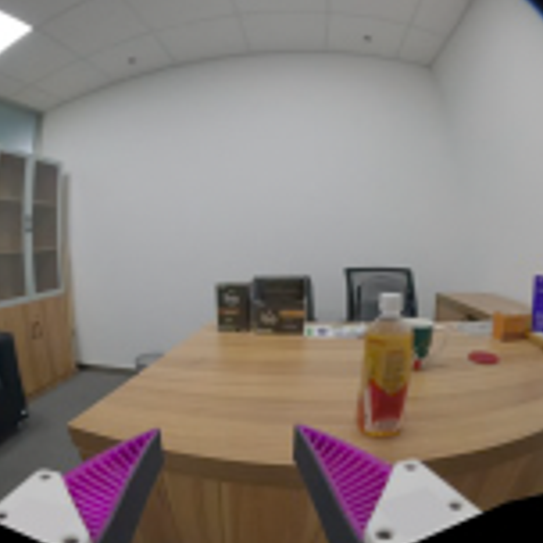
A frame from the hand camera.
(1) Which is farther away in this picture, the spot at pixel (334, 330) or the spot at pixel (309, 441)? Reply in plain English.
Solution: That's the spot at pixel (334, 330).
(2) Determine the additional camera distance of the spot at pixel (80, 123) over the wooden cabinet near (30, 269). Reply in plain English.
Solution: It's 0.38 m farther away.
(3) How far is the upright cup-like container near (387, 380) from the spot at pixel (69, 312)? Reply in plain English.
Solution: ~2.55 m
